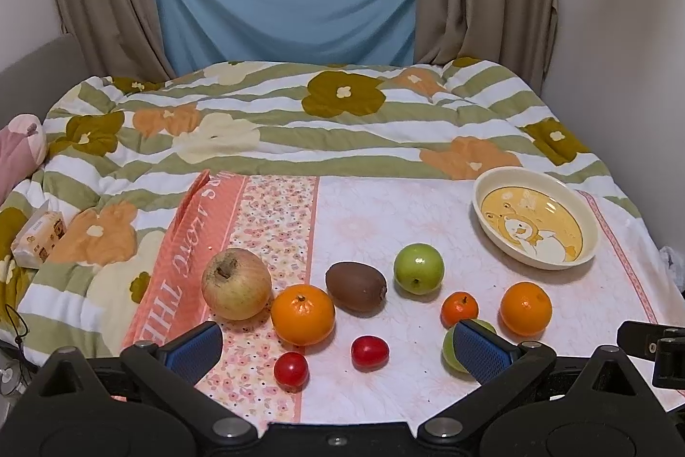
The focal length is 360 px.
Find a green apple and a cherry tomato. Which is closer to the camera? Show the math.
Green apple: at (420, 269), depth ≈ 36.2 cm
Cherry tomato: at (291, 369), depth ≈ 30.6 cm
Depths: 30.6 < 36.2
Answer: cherry tomato
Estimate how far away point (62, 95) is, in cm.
103.3
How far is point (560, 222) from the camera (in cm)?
45.6
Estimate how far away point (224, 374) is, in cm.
32.4
